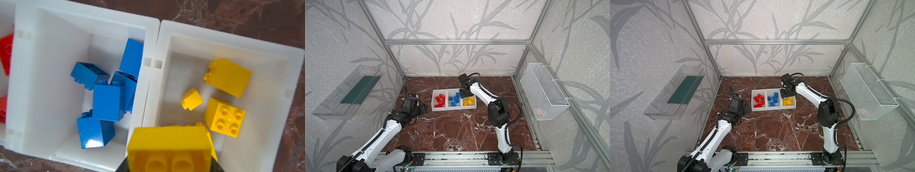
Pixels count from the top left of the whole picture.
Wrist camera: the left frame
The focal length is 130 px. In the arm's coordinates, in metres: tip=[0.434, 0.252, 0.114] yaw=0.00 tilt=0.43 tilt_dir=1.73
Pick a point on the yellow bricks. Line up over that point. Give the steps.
Yellow bricks: at (227, 77)
Spot straight below the gripper: (169, 159)
Offset right in the image ≈ 0.063 m
Offset up in the image ≈ 0.057 m
Image right, in the arm's axes = (cos(yaw), sin(yaw)) = (cos(0.00), sin(0.00)) = (1.000, 0.000)
Image up, in the arm's axes = (-sin(yaw), cos(yaw)) = (0.000, 1.000)
Move = offset right * image right + offset up * image up = 0.063 * (1.000, 0.000) + 0.057 * (0.000, 1.000) = (0.063, 0.057) m
Target = tip + move = (0.434, 0.252) + (0.063, 0.057) = (0.497, 0.309) m
Distance to move = sqrt(0.063^2 + 0.057^2) = 0.085 m
Lined up before the move (within 0.02 m)? 0.085 >= 0.02, so no
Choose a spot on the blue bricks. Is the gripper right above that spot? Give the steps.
Blue bricks: at (108, 103)
Spot straight below the gripper: (169, 159)
Offset right in the image ≈ -0.075 m
Offset up in the image ≈ 0.028 m
Image right, in the arm's axes = (cos(yaw), sin(yaw)) = (cos(0.00), sin(0.00)) = (1.000, 0.000)
Image up, in the arm's axes = (-sin(yaw), cos(yaw)) = (0.000, 1.000)
Move = offset right * image right + offset up * image up = -0.075 * (1.000, 0.000) + 0.028 * (0.000, 1.000) = (-0.075, 0.028) m
Target = tip + move = (0.434, 0.252) + (-0.075, 0.028) = (0.359, 0.280) m
Distance to move = sqrt((-0.075)^2 + 0.028^2) = 0.080 m
Lined up (within 0.02 m)? 0.080 >= 0.02, so no
